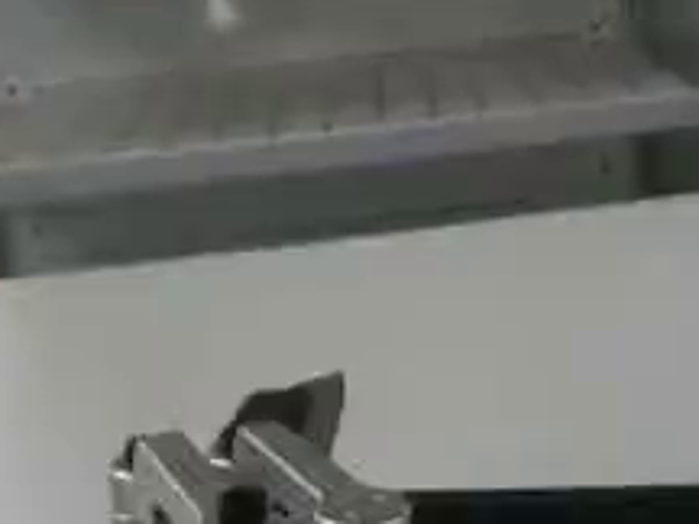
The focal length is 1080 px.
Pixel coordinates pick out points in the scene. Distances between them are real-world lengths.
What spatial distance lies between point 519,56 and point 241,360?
98.2 cm

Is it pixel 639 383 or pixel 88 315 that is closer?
pixel 639 383

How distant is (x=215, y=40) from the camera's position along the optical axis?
1.498m

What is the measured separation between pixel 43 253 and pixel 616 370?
1258mm

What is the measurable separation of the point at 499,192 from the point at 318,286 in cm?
99.0

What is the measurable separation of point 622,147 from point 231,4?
574 mm

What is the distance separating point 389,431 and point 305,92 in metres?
0.976

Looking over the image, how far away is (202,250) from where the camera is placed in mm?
1564

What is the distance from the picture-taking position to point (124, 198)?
5.050 feet

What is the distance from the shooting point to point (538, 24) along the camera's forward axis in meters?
1.470

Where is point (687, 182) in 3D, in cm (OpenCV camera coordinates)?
(44.1, -10.2, 135.0)

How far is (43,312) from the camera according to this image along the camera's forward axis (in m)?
0.581

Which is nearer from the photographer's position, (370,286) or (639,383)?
(639,383)

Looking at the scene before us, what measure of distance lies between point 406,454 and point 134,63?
3.971 ft

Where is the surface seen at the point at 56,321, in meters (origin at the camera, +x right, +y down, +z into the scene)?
(-0.142, 0.028, 0.568)

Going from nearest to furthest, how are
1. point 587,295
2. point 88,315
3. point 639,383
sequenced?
point 639,383 < point 587,295 < point 88,315

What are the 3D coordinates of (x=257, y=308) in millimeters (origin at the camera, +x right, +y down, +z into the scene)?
(-43, 22, 543)

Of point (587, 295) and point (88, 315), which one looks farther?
point (88, 315)

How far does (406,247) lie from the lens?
1.975 feet

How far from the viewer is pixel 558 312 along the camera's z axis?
489mm

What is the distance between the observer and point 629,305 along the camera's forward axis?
48.1 cm

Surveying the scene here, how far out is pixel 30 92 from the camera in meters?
1.520

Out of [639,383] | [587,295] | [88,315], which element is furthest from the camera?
[88,315]
